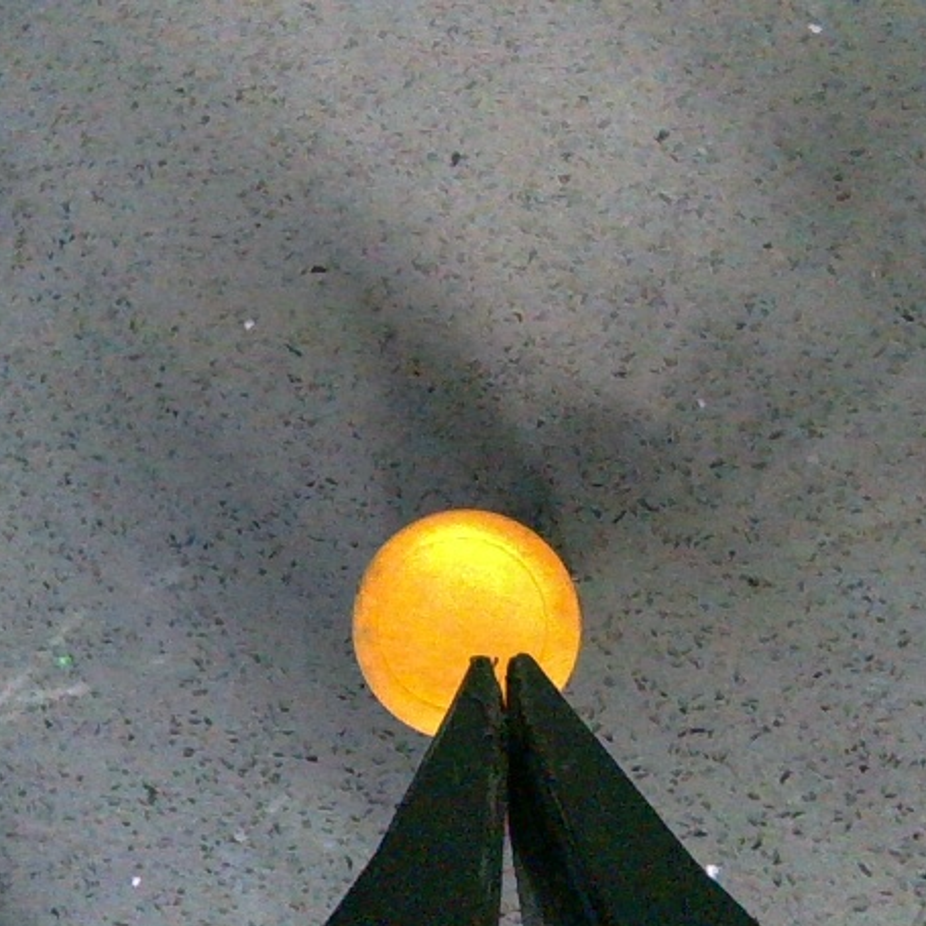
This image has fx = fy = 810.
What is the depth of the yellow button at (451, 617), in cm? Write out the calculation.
True span: about 3.7 cm
Edge pixels: (357, 650), (568, 577)
Span in the image = sqrt((568 - 357)^2 + (650 - 577)^2) = 223 px
Depth = focal length * true span / span in the image = 810 * 3.7 / 223 = 13.4 cm
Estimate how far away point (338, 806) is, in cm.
20.5
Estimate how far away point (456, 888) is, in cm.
6.3
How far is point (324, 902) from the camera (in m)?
0.20
